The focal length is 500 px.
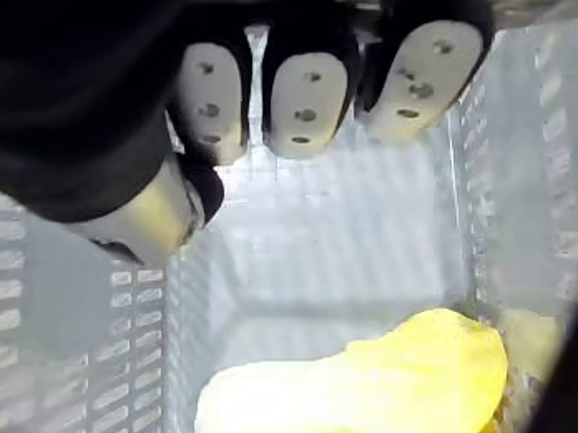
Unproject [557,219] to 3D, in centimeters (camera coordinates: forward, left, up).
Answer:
(17.2, -8.2, 0.0)

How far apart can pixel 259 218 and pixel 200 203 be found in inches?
9.54

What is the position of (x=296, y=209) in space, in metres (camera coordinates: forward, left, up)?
(0.346, -0.005, 0.005)

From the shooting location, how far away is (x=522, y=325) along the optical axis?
224mm

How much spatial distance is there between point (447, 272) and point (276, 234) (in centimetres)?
10.5

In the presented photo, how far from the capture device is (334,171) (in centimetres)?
34.7

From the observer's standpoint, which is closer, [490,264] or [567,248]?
[567,248]

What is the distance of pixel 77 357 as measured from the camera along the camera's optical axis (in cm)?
24.9

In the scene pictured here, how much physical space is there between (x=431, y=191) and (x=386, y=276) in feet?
0.195

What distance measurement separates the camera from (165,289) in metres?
0.339

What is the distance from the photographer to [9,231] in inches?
8.45

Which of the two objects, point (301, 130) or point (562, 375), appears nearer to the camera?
point (301, 130)

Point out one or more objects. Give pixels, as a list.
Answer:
- pale yellow leafy vegetable [372, 412]

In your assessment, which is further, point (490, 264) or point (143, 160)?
point (490, 264)

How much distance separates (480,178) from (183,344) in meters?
0.206

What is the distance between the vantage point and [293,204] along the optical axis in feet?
1.143

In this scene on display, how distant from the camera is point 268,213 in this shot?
13.78 inches

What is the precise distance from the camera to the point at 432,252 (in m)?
0.322
